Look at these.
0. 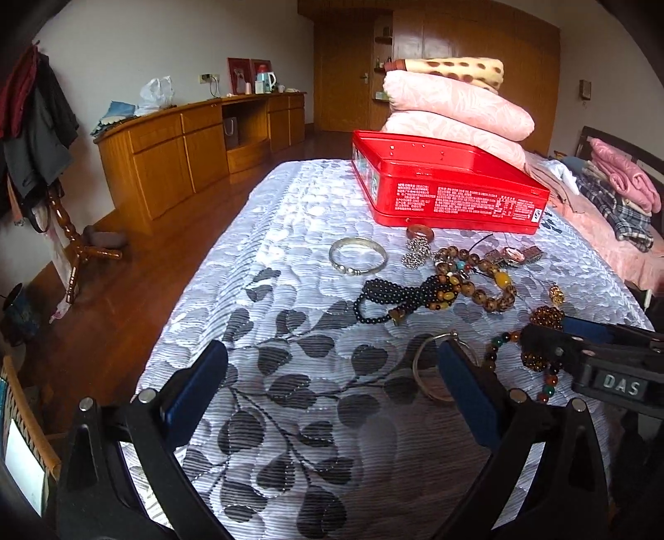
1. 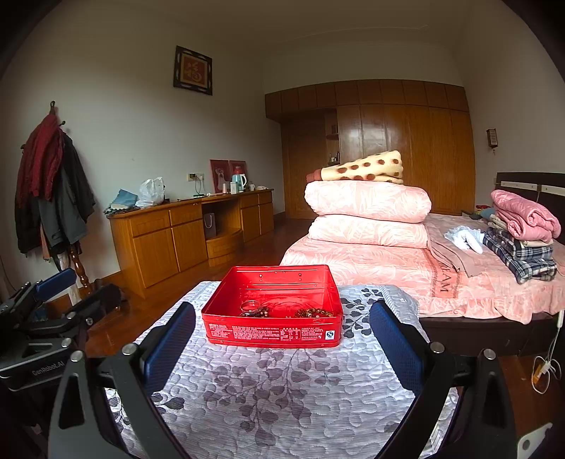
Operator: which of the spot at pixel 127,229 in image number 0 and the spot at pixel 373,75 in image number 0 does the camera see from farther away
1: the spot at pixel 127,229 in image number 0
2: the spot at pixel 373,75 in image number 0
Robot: 2
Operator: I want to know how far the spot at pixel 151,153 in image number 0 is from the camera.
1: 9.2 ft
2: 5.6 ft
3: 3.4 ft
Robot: 3
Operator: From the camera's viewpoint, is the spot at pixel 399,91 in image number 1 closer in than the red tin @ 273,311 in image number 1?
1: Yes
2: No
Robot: 2
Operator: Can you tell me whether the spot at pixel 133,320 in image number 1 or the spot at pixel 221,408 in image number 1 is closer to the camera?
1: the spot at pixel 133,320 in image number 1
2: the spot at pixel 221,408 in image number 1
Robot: 2
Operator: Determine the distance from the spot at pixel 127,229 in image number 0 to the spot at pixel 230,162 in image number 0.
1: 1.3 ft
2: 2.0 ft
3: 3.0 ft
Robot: 3
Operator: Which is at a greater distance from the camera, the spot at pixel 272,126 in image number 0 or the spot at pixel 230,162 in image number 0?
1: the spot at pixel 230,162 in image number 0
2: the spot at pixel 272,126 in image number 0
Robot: 2
